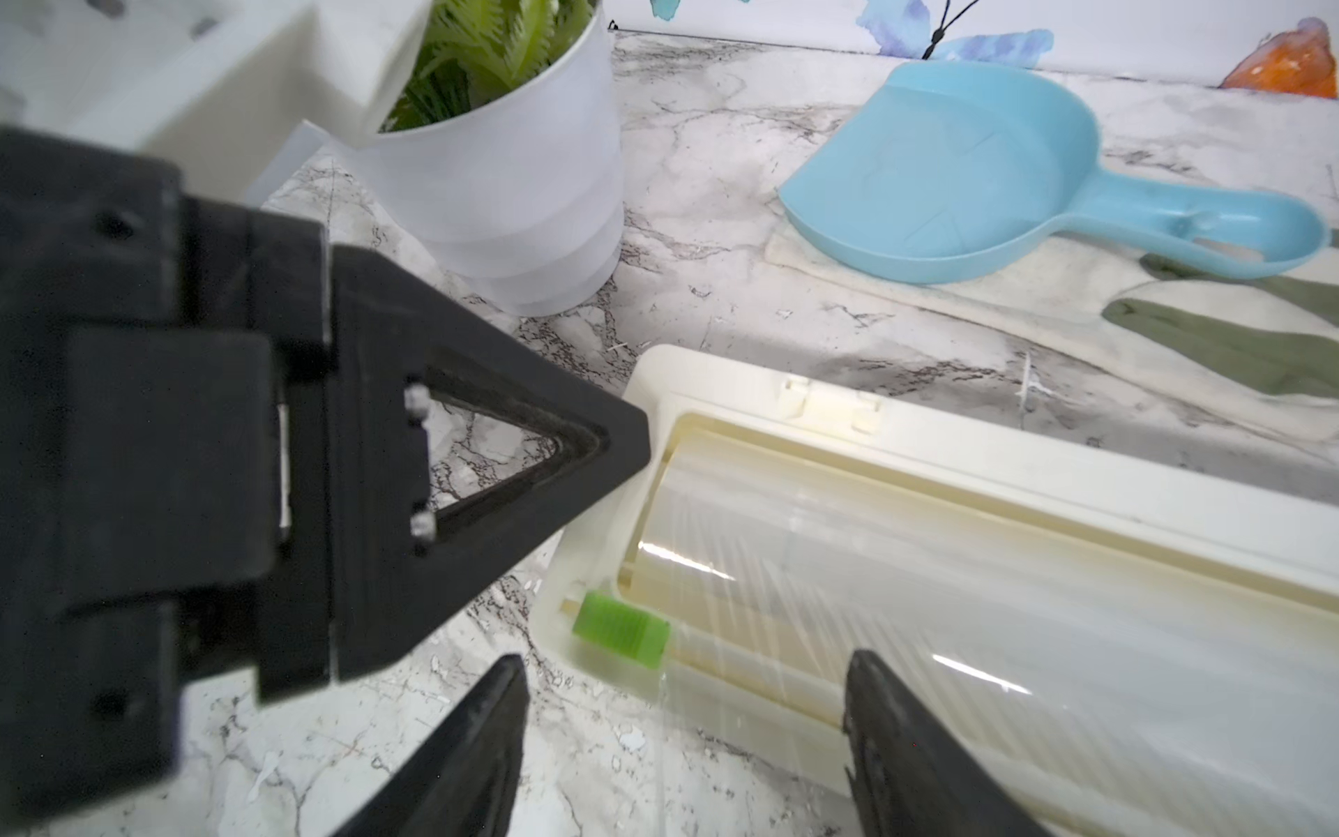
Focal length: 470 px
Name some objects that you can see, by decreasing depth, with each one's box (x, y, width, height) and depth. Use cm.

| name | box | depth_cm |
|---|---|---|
| light blue dustpan | [780, 61, 549, 222] | 26.0 |
| white patterned cloth | [764, 220, 575, 224] | 22.2 |

